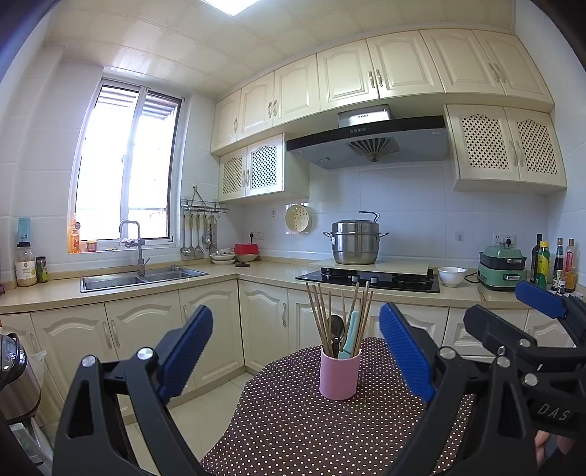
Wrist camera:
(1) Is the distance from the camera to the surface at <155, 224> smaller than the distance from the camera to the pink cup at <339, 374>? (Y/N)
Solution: N
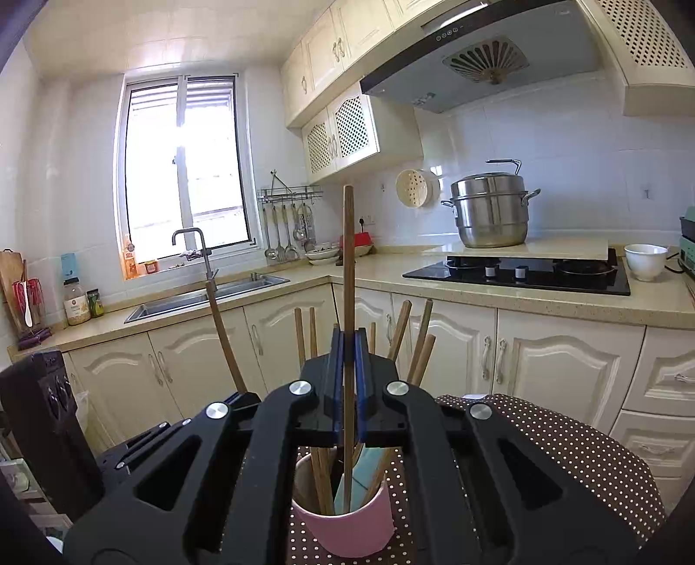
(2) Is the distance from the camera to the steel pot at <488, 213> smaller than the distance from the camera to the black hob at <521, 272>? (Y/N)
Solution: N
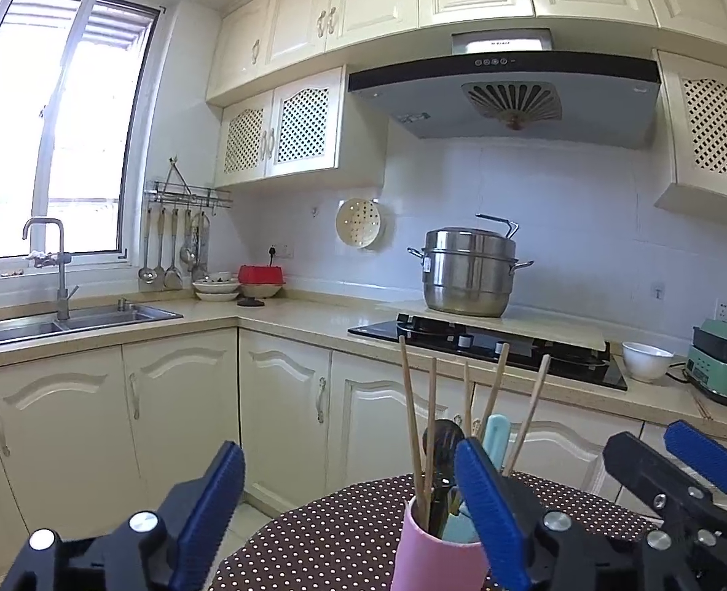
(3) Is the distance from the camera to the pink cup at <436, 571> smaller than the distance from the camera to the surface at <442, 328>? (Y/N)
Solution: Y
